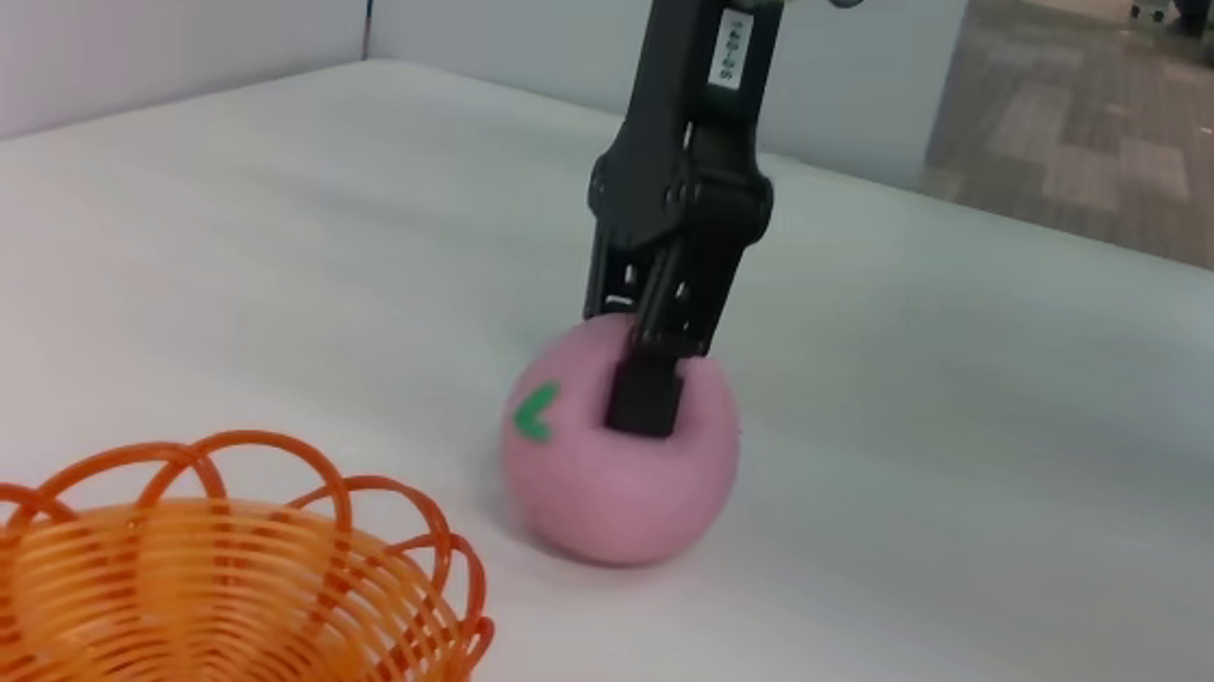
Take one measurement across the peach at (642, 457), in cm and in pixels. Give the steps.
Actual span ≈ 6.9 cm
Edges: (513, 390), (726, 502)
Span in pixels = √((726 − 513)² + (502 − 390)²) = 241 px
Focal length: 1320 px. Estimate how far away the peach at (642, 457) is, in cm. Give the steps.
Depth = focal length × actual span ÷ span in pixels = 1320 × 6.9 ÷ 241 = 37.8 cm
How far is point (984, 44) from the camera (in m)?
4.18
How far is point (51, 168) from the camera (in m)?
0.60
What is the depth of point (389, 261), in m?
0.57
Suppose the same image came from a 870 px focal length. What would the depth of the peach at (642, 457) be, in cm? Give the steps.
Depth = focal length × actual span ÷ span in pixels = 870 × 6.9 ÷ 241 = 24.9 cm
